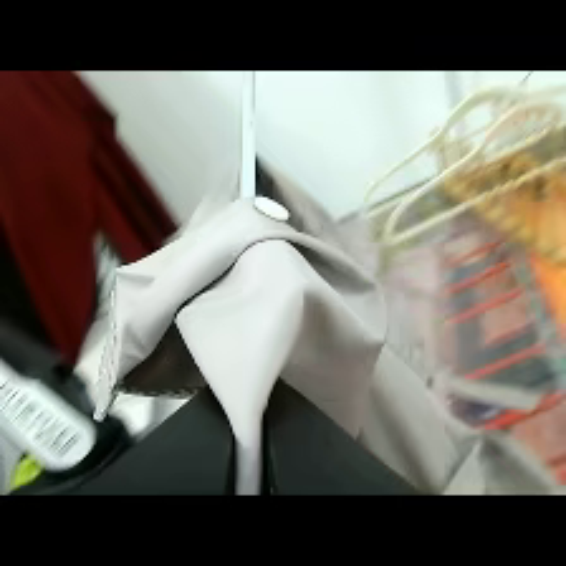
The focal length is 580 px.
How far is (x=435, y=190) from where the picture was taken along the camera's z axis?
96.3cm

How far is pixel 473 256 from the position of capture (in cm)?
78.1

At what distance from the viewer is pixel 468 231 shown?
0.840 metres

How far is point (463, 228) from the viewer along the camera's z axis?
2.798 ft

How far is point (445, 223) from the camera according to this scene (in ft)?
2.910

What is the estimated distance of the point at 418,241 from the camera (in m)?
0.885

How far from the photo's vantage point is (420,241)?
2.892ft
